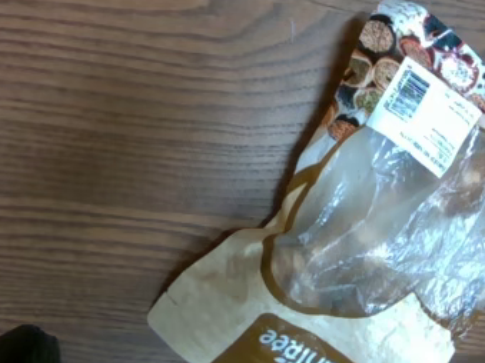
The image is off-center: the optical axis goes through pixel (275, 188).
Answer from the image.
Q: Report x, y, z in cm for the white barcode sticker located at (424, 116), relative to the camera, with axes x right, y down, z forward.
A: (7.1, -3.4, 22.1)
